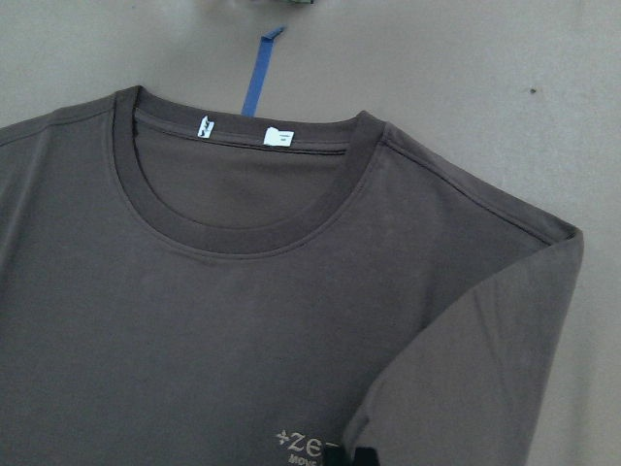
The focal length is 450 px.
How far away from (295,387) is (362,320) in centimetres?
5.6

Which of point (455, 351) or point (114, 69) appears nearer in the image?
point (455, 351)

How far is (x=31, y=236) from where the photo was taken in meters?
0.320

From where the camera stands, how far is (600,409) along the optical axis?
241 mm

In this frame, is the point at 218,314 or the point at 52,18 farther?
the point at 52,18

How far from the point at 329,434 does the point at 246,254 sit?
11.9 centimetres

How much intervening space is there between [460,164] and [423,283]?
0.081 m

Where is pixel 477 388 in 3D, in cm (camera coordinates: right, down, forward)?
(9.2, 8.7, 24.8)

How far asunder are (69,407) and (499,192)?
30.2 centimetres

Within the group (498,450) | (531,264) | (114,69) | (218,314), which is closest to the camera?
(498,450)

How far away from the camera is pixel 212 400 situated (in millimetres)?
272

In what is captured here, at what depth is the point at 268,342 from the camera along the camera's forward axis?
0.905 feet

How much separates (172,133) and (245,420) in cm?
20.1

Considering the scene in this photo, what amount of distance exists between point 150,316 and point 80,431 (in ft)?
0.266

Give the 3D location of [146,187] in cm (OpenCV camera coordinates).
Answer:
(-11.7, -3.1, 31.6)

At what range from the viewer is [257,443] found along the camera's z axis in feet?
0.857

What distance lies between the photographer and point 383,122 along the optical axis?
299 mm

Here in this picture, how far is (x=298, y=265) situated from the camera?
28.6cm

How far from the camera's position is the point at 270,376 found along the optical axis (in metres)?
0.270

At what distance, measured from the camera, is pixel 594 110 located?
282mm

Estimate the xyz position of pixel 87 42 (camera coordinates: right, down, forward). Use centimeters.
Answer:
(-17.9, -15.1, 35.7)

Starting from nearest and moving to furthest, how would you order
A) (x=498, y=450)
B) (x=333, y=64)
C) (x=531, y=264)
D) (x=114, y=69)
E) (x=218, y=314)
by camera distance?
(x=498, y=450), (x=531, y=264), (x=218, y=314), (x=333, y=64), (x=114, y=69)

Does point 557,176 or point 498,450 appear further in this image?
point 557,176
